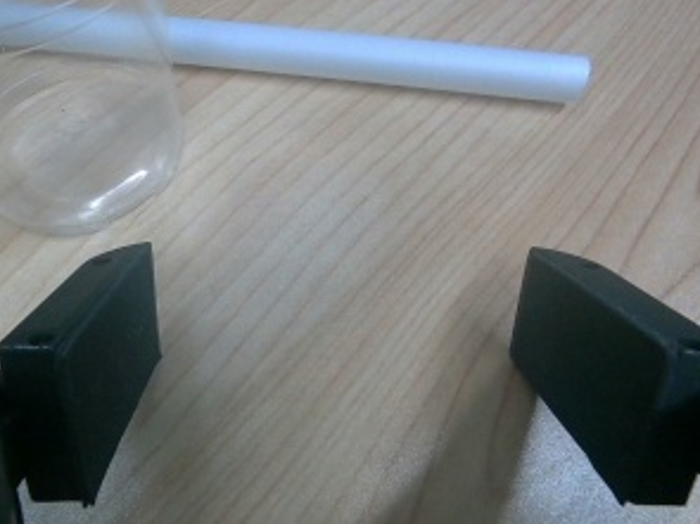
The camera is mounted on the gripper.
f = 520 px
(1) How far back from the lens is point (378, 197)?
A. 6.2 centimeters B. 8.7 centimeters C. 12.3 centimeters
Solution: C
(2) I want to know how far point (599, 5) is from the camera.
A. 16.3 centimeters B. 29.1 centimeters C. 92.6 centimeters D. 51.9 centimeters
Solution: A
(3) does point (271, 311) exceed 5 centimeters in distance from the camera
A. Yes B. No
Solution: A
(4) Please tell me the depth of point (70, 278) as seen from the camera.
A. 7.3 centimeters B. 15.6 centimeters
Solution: A
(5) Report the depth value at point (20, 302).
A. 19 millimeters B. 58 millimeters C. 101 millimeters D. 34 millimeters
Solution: C
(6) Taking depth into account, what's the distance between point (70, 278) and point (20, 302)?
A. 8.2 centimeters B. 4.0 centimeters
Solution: B
